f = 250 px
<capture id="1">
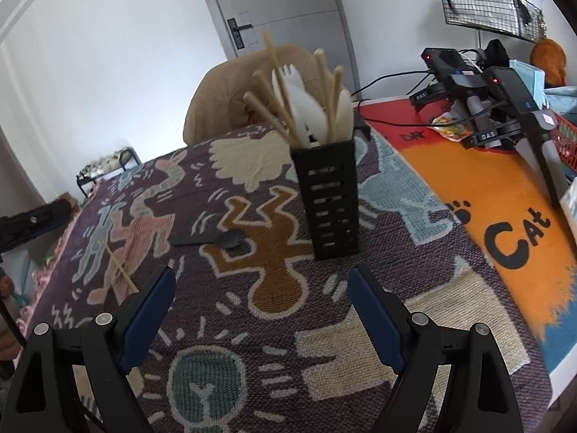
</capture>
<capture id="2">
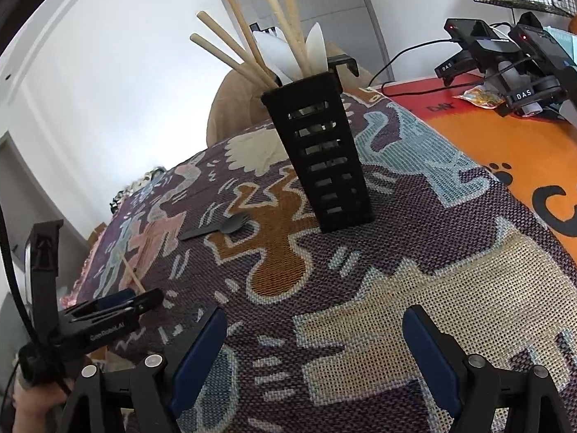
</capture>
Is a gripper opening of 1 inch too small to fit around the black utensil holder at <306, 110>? Yep.
